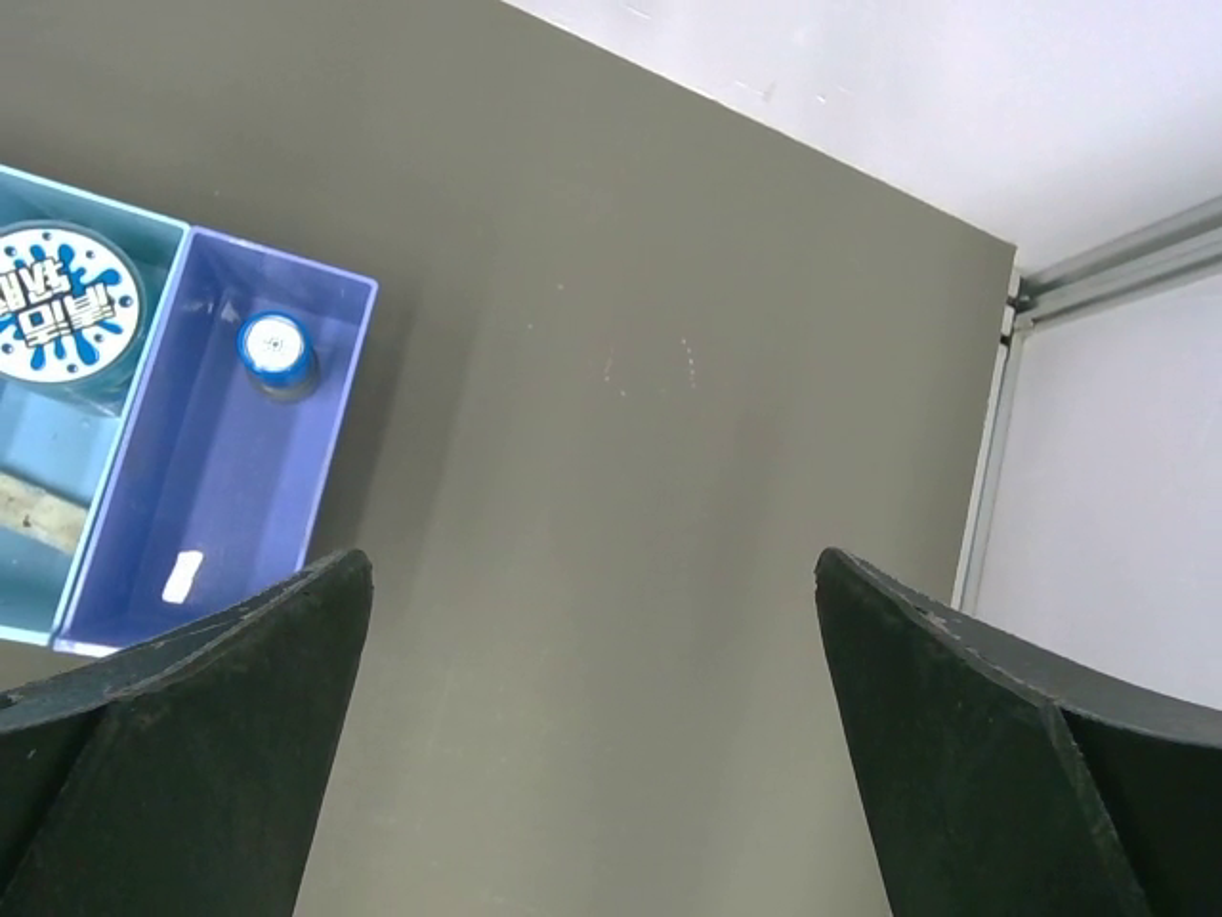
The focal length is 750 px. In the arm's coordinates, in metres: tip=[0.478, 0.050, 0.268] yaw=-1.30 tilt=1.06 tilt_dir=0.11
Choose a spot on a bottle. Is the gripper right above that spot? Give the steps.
Bottle: at (279, 348)
Where the gripper would land: (458, 579)
Offset right in the image ≈ -0.084 m
Offset up in the image ≈ 0.091 m
Image right, in the arm's axes = (cos(yaw), sin(yaw)) = (cos(-1.30), sin(-1.30)) = (0.267, -0.964)
Image up, in the arm's axes = (-sin(yaw), cos(yaw)) = (0.964, 0.267)
Move = offset right × image right + offset up × image up = -0.084 × (0.267, -0.964) + 0.091 × (0.964, 0.267) = (0.065, 0.105) m
New position = tip + move = (0.478, 0.050) + (0.065, 0.105) = (0.543, 0.155) m
Distance to move = √(0.065² + 0.105²) = 0.123 m
Lined up (within 0.02 m)? 0.123 ≥ 0.02, so no
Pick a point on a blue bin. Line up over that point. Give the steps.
Blue bin: at (50, 440)
Where the gripper would land: (458, 579)
Offset right in the image ≈ -0.184 m
Offset up in the image ≈ 0.058 m
Image right, in the arm's axes = (cos(yaw), sin(yaw)) = (cos(-1.30), sin(-1.30)) = (0.267, -0.964)
Image up, in the arm's axes = (-sin(yaw), cos(yaw)) = (0.964, 0.267)
Move = offset right × image right + offset up × image up = -0.184 × (0.267, -0.964) + 0.058 × (0.964, 0.267) = (0.007, 0.193) m
New position = tip + move = (0.478, 0.050) + (0.007, 0.193) = (0.485, 0.243) m
Distance to move = √(0.007² + 0.193²) = 0.193 m
Lined up before the move (within 0.02 m)? 0.193 ≥ 0.02, so no
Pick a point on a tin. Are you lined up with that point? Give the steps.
Tin: at (58, 306)
Where the gripper would land: (458, 579)
Offset right in the image ≈ -0.161 m
Offset up in the image ≈ 0.098 m
Image right, in the arm's axes = (cos(yaw), sin(yaw)) = (cos(-1.30), sin(-1.30)) = (0.267, -0.964)
Image up, in the arm's axes = (-sin(yaw), cos(yaw)) = (0.964, 0.267)
Move = offset right × image right + offset up × image up = -0.161 × (0.267, -0.964) + 0.098 × (0.964, 0.267) = (0.051, 0.181) m
New position = tip + move = (0.478, 0.050) + (0.051, 0.181) = (0.529, 0.231) m
Distance to move = √(0.051² + 0.181²) = 0.188 m
Lined up (within 0.02 m)? 0.188 ≥ 0.02, so no
